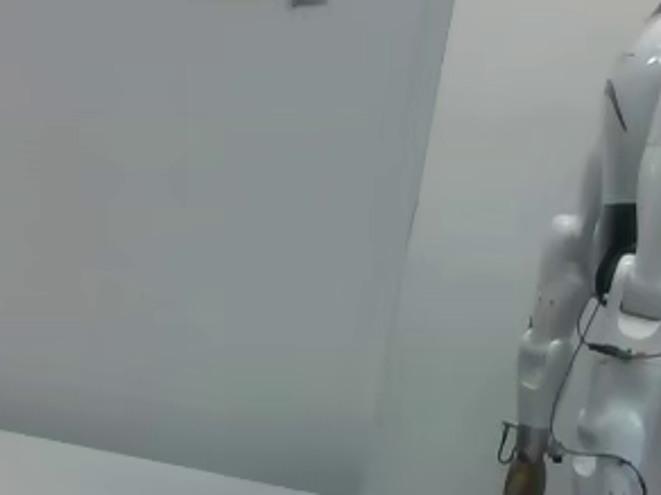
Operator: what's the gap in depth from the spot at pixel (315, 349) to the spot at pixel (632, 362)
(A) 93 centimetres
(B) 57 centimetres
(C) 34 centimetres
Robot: A
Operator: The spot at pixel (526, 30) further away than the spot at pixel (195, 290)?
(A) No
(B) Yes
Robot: B
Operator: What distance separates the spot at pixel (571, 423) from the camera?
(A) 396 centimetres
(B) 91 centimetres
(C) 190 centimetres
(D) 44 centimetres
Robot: C
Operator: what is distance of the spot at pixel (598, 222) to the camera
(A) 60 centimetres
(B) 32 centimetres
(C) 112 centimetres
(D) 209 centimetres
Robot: D
